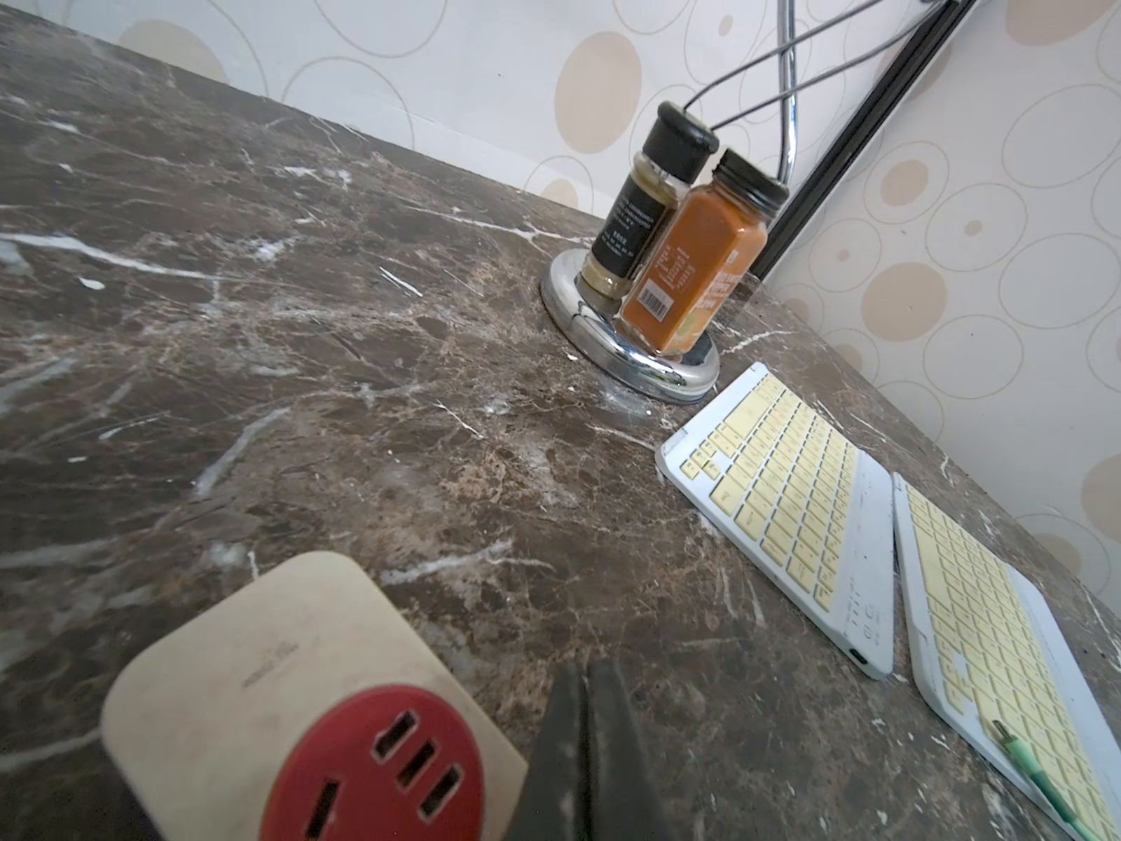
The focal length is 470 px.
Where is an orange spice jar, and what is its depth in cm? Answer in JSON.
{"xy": [693, 269], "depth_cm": 26.6}
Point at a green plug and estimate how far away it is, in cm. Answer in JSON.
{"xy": [1009, 736], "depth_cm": 23.3}
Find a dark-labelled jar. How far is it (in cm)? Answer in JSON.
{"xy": [632, 219], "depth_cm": 29.1}
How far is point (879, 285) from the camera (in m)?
0.70
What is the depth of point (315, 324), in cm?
20.0
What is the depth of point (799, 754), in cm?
17.4
